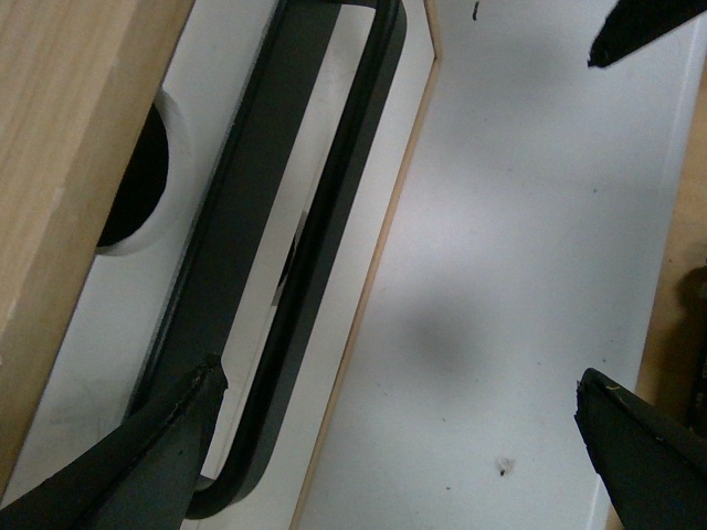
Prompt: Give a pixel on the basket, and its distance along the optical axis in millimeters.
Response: I can't see the basket here.

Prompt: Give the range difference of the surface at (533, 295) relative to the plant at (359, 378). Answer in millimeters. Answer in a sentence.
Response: I can't find the plant in this picture.

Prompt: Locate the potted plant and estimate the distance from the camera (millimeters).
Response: The camera can't see the potted plant from here.

